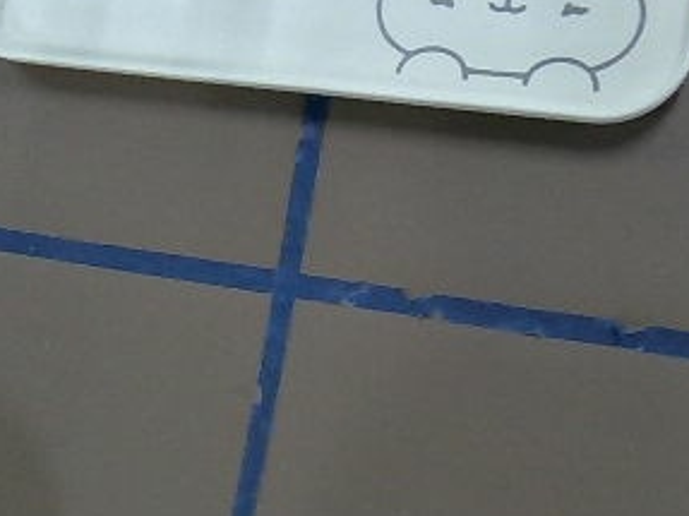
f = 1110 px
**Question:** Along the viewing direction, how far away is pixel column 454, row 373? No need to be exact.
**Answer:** about 0.39 meters

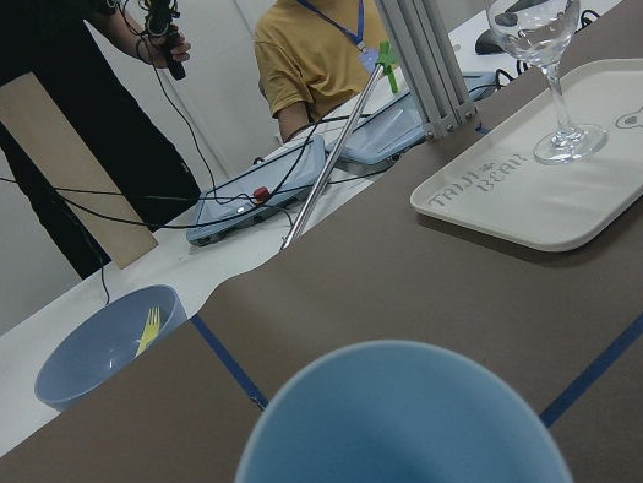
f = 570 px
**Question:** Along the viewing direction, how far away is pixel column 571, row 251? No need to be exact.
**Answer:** about 0.43 meters

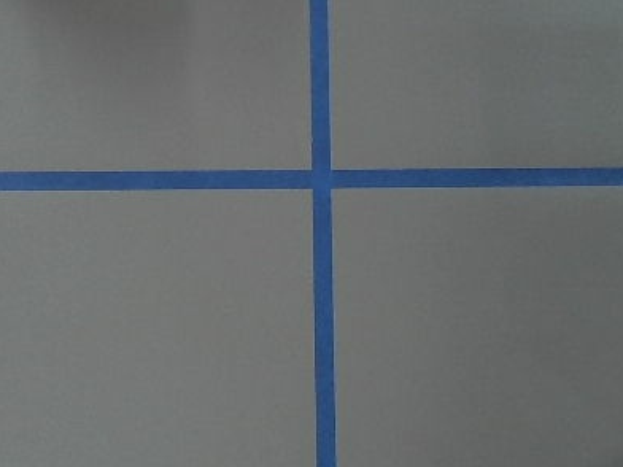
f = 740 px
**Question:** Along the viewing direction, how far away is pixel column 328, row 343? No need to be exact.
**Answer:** about 0.38 meters

